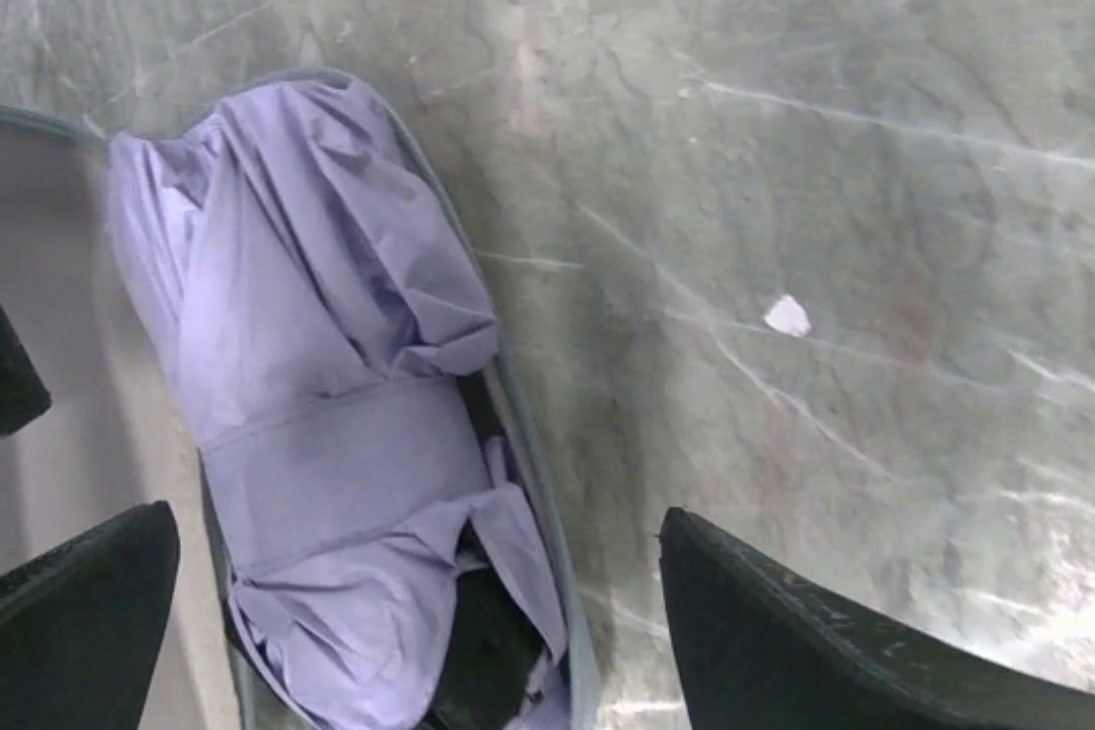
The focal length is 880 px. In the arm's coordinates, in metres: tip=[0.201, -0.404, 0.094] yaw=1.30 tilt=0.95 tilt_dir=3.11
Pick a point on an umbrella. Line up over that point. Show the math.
Umbrella: pixel (335, 459)
Going straight down, the gripper lands at: (459, 515)
Gap right in the picture: about -0.025 m
Gap up in the picture: about 0.011 m
Picture right, in the arm's axes = (cos(yaw), sin(yaw)) = (cos(1.30), sin(1.30)) = (0.267, 0.964)
Picture up, in the arm's axes = (-sin(yaw), cos(yaw)) = (-0.964, 0.267)
Move = gap right * picture right + gap up * picture up = -0.025 * (0.267, 0.964) + 0.011 * (-0.964, 0.267) = (-0.017, -0.021) m
Goal = tip + move = (0.201, -0.404) + (-0.017, -0.021) = (0.184, -0.425) m
Length of the move = sqrt((-0.017)^2 + (-0.021)^2) = 0.027 m
Lined up to begin with (within 0.02 m)? 0.027 >= 0.02, so no
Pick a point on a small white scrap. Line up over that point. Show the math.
Small white scrap: pixel (787, 313)
Going straight down, the gripper lands at: (459, 515)
Gap right in the picture: about 0.063 m
Gap up in the picture: about 0.046 m
Picture right, in the arm's axes = (cos(yaw), sin(yaw)) = (cos(1.30), sin(1.30)) = (0.267, 0.964)
Picture up, in the arm's axes = (-sin(yaw), cos(yaw)) = (-0.964, 0.267)
Move = gap right * picture right + gap up * picture up = 0.063 * (0.267, 0.964) + 0.046 * (-0.964, 0.267) = (-0.028, 0.073) m
Goal = tip + move = (0.201, -0.404) + (-0.028, 0.073) = (0.173, -0.331) m
Length of the move = sqrt((-0.028)^2 + 0.073^2) = 0.078 m
Lined up to begin with (within 0.02 m)? 0.078 >= 0.02, so no
